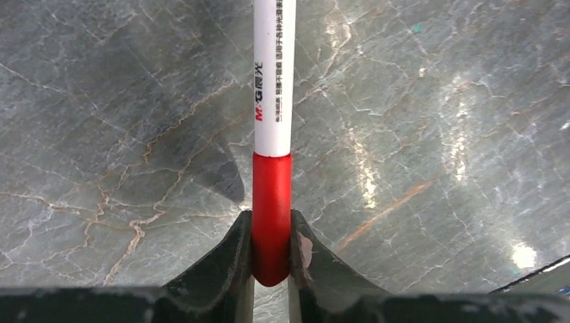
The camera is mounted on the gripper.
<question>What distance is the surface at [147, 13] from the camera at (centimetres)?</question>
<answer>10.1 centimetres</answer>
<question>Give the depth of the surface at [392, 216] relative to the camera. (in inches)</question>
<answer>7.6 inches</answer>
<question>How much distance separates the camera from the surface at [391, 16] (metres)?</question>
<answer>0.125 metres</answer>
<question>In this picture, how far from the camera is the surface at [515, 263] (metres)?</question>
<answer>0.278 metres</answer>
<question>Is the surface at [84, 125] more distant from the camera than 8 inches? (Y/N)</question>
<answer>N</answer>
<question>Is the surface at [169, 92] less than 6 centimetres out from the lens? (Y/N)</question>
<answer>N</answer>
